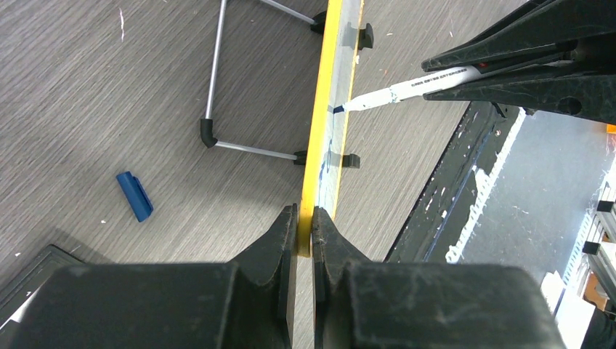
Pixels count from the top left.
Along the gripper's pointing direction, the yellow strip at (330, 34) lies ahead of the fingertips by 50mm.
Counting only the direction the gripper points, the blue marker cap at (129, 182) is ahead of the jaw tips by 76mm.
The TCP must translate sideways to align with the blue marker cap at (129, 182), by 141mm left.
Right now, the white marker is 108mm from the gripper tips.
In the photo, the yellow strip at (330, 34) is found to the right of the gripper.
